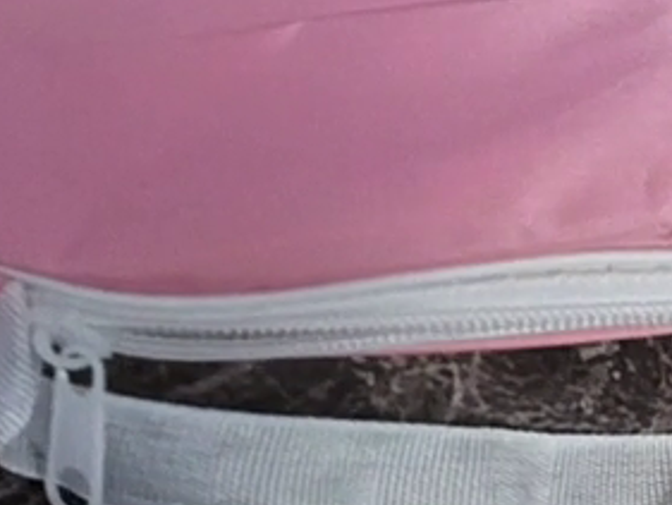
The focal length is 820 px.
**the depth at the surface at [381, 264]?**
5.2 inches

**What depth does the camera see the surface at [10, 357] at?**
4.7 inches

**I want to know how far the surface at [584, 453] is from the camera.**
5.5 inches

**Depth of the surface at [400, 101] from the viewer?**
5.6 inches

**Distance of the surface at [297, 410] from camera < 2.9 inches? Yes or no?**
No

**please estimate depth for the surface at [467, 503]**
5.2 inches

